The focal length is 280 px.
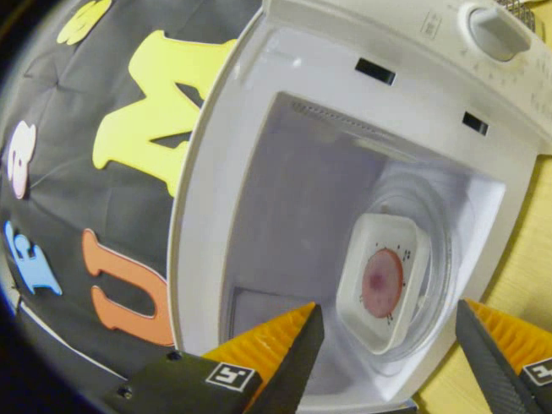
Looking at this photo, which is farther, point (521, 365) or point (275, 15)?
point (275, 15)

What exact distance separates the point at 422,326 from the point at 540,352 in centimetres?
18.0

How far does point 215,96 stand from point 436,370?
1.188ft

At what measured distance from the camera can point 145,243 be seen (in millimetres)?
642

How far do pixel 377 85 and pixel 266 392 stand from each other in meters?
0.17

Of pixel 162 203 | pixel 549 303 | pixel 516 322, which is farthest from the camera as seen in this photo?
pixel 162 203

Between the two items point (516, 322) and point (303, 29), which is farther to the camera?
point (303, 29)

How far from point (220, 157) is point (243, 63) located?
0.06 meters

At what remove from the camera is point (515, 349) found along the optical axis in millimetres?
62

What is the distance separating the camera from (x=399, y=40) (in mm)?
102

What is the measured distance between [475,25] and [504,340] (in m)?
0.18

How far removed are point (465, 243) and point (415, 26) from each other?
0.19 meters

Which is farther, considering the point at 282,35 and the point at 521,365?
the point at 282,35

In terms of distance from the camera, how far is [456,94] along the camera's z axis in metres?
0.13

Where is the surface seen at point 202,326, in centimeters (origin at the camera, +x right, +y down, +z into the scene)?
(-6.3, 9.7, 18.1)

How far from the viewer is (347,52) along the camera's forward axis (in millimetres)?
129

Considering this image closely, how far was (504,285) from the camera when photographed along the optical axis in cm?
16.5

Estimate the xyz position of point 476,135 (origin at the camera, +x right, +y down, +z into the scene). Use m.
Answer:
(0.129, -0.056, 0.138)

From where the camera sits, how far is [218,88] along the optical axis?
0.461ft

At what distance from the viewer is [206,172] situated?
0.15 m

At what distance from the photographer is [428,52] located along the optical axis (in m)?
0.10

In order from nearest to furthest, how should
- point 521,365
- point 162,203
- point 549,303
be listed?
point 521,365 → point 549,303 → point 162,203

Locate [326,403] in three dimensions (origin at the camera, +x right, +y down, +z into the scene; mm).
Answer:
(28, 249, 229)
